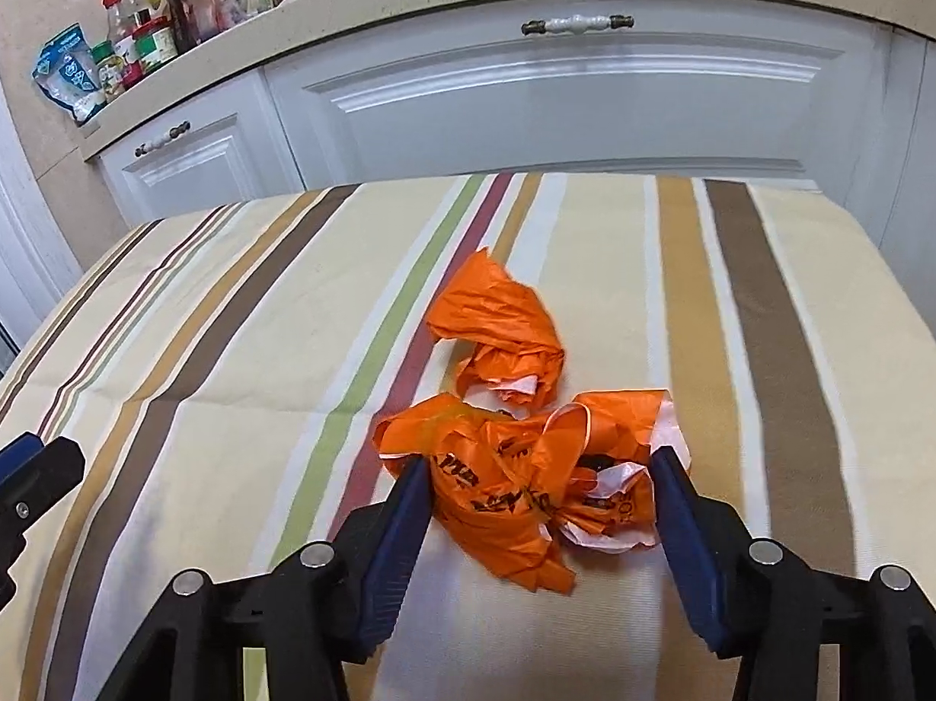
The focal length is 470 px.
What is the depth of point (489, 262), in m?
0.153
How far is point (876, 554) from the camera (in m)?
0.105
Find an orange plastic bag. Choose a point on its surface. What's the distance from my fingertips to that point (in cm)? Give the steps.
Where the fingertips would meet: pixel (543, 477), depth ~ 12.9 cm
Orange plastic bag: pixel (484, 307), depth ~ 15.0 cm
Forward = object depth - fingertip depth = 15.0 - 12.9 = 2.1 cm
Right of the fingertips ~ -1.9 cm
Down from the fingertips ~ -4.9 cm
Straight-line distance = sqrt(forward**2 + right**2 + down**2) = sqrt(2.1**2 + (-1.9)**2 + (-4.9)**2) = 5.7 cm
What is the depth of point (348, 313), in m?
0.217
